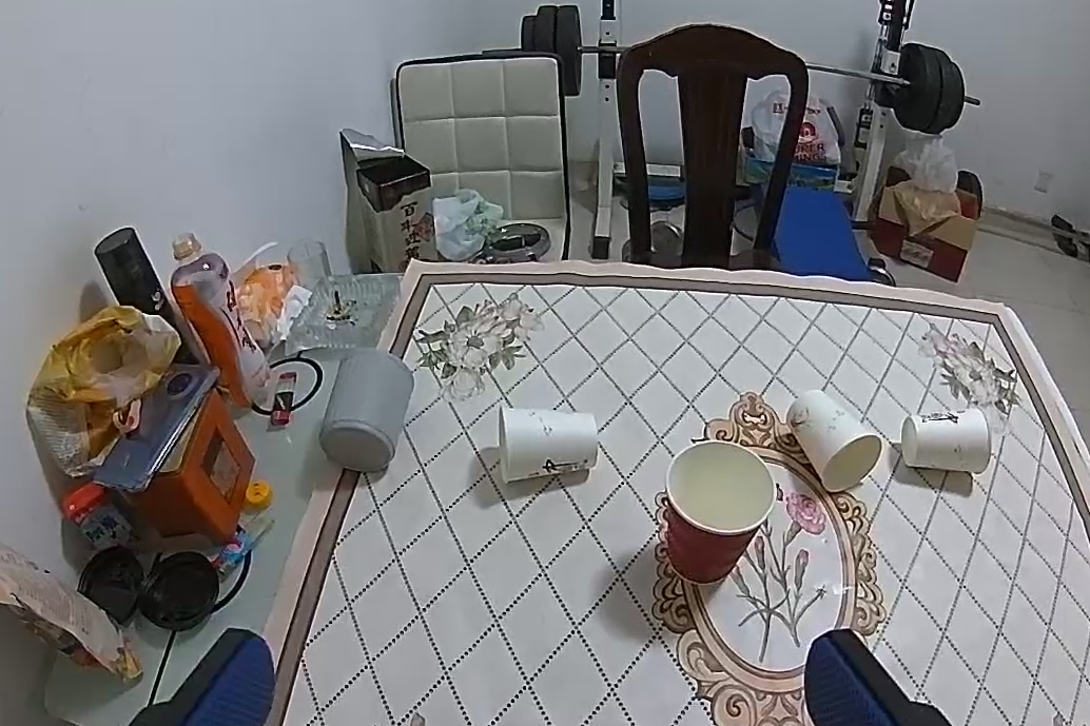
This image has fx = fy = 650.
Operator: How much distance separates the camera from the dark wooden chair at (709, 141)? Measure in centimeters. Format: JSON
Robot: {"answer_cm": 130.0}
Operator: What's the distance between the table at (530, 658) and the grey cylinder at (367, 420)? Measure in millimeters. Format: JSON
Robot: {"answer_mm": 279}
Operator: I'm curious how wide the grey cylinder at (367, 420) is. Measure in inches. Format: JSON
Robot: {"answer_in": 3.2}
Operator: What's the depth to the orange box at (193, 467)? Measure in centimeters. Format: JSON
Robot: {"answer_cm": 55.8}
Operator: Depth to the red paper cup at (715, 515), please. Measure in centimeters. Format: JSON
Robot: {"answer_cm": 49.6}
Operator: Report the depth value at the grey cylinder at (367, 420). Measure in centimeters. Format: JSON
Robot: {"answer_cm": 62.7}
